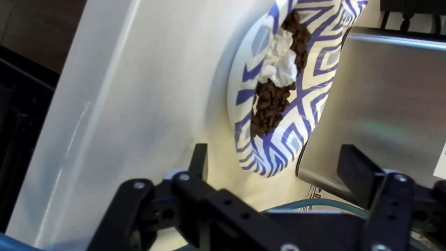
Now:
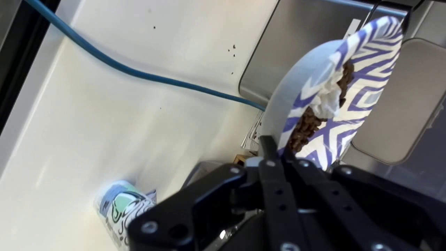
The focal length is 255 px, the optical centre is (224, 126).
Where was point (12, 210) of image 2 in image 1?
out of view
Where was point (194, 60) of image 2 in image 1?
[247, 172]
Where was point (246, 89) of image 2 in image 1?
[305, 175]
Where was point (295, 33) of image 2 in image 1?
[371, 99]
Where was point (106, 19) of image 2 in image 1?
hidden
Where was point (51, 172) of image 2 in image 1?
out of view
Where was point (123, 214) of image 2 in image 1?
out of view
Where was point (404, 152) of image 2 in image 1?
out of view
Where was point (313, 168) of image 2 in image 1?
on the gripper
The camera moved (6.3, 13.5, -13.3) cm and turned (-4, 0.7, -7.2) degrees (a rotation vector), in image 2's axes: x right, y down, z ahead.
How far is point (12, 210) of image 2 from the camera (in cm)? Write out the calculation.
In image 1: out of view, so can't triangulate
Estimated depth ≈ 29.0 cm
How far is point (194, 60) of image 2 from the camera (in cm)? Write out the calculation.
In image 1: (247, 172)
Lens distortion: small
With the camera's turn undone = (247, 172) rotated by (4, -0.7, 7.2) degrees = (239, 156)
Disparity in y = 156 - 60 = 96 px
Pixels from centre = 156 - 126 = 30 px
Depth = (focal length × move down - pixels from centre × move ahead) / disparity = (255 × 13.5 - 30 × (-13.3)) / 96 = (3442.5 - (-399)) / 96 = 3841.5 / 96 = 40.0 cm
